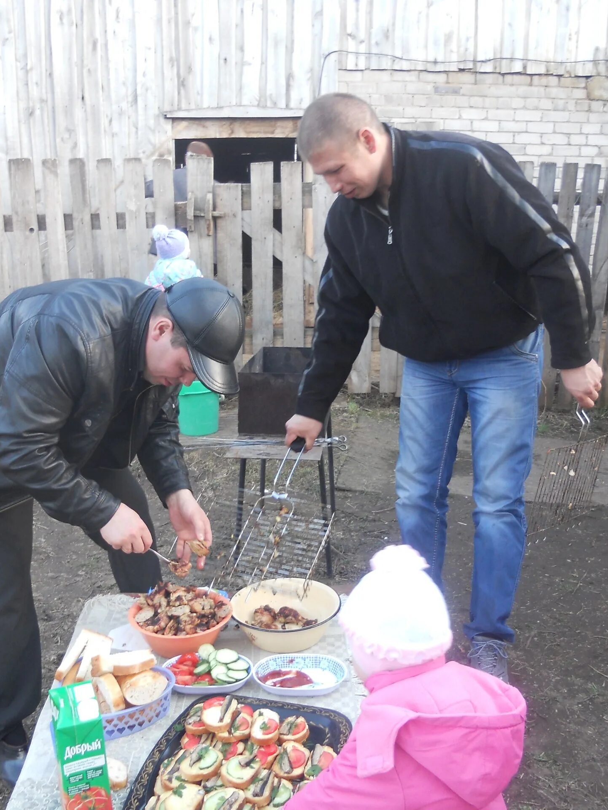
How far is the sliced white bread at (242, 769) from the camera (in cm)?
193.8
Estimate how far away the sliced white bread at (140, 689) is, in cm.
217.6
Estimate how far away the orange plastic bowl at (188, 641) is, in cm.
241.0
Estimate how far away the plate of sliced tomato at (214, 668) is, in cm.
230.7
